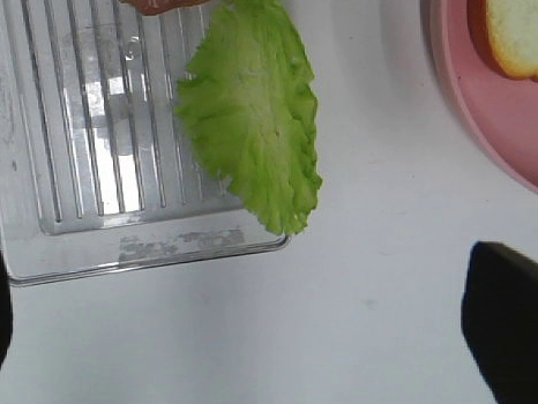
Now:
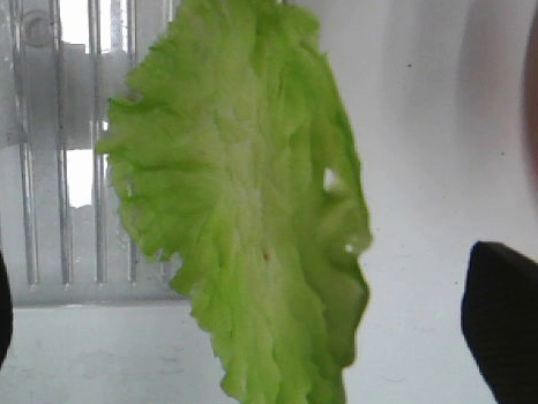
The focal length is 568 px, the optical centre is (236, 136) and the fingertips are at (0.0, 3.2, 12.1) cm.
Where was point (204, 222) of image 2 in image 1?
[242, 144]
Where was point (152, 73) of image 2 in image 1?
[200, 61]
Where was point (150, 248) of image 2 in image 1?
[212, 169]
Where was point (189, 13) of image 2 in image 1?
[217, 23]
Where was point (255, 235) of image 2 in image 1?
[270, 128]
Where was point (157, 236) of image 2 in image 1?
[215, 161]
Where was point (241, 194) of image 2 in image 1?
[260, 115]
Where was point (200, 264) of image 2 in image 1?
[243, 174]
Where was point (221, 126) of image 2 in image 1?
[243, 80]
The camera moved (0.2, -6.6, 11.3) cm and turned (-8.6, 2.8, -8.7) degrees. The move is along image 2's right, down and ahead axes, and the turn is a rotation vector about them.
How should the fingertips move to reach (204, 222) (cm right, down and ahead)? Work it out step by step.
Match in image 1: (242, 144)
Lens distortion: small
Corrected for the turn = (242, 144) rotated by (8.6, -2.8, 8.7) degrees = (219, 57)
Disparity in y = 57 - 222 = -165 px
Pixels from centre = 57 - 136 = -79 px
Depth = (focal length * move down - pixels from centre * move ahead) / disparity = (568 * (-6.6) - (-79) * 11.3) / (-165) = (-3748.8 - (-892.7)) / (-165) = -2856.1 / (-165) = 17.3 cm
Right of the camera = (x - centre x) * depth / focal length = (204 - 236) * 17.3 / 568 = -1.0 cm
Down from the camera = (y - centre y) * depth / focal length = (222 - 136) * 17.3 / 568 = 2.6 cm
From the fingertips = (right, down, depth) - fingertips = (-1.0, 2.6, 17.3) - (0.0, 3.2, 12.1) = (-1.0, -0.6, 5.2) cm
Between the fingers? no
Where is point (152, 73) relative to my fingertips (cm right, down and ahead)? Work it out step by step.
Match in image 1: (200, 61)
Lens distortion: small
Corrected for the turn = (200, 61) rotated by (8.6, -2.8, 8.7) degrees = (189, -35)
Disparity in y = -35 - 73 = -108 px
Pixels from centre = -35 - 136 = -171 px
Depth = (focal length * move down - pixels from centre * move ahead) / disparity = (568 * (-6.6) - (-171) * 11.3) / (-108) = (-3748.8 - (-1932.3)) / (-108) = -1816.5 / (-108) = 16.8 cm
Right of the camera = (x - centre x) * depth / focal length = (152 - 236) * 16.8 / 568 = -2.5 cm
Down from the camera = (y - centre y) * depth / focal length = (73 - 136) * 16.8 / 568 = -1.9 cm
From the fingertips = (right, down, depth) - fingertips = (-2.5, -1.9, 16.8) - (0.0, 3.2, 12.1) = (-2.5, -5.1, 4.7) cm
Between the fingers? no
